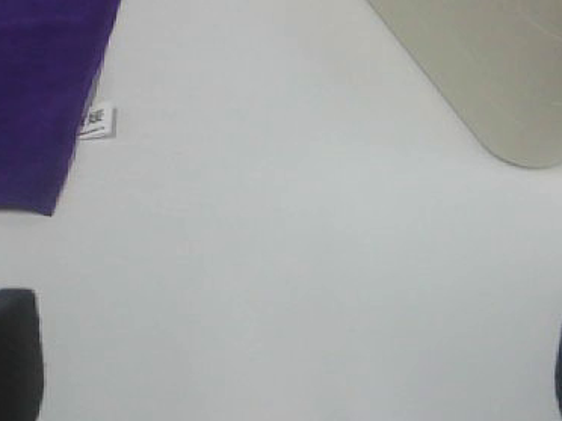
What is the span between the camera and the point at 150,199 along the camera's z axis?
42.5 centimetres

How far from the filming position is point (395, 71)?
19.17 inches

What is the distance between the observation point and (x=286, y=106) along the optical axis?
467 millimetres

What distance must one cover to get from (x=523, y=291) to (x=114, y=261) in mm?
214

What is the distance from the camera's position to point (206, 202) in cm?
42.5

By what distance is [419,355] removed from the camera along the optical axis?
376 millimetres

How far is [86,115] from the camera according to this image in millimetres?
459

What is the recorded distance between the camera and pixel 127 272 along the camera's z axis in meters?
0.398

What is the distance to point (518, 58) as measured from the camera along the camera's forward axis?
381 millimetres

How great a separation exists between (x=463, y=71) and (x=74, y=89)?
0.235 meters

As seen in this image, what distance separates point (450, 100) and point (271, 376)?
0.208 m

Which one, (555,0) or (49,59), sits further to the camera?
(49,59)

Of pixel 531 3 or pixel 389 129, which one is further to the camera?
pixel 389 129

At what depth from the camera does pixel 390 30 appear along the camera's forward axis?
1.667ft

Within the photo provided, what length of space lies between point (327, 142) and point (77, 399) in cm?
19.8

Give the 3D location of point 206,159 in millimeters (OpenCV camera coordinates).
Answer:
(-44, -30, 443)

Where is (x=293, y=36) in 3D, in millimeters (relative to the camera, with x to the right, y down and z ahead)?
(9, -118, 504)

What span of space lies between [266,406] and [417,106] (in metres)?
0.213

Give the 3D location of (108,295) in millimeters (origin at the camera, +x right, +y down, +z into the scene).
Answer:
(-87, 42, 391)

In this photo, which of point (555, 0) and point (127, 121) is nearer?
point (555, 0)

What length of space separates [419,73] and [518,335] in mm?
186
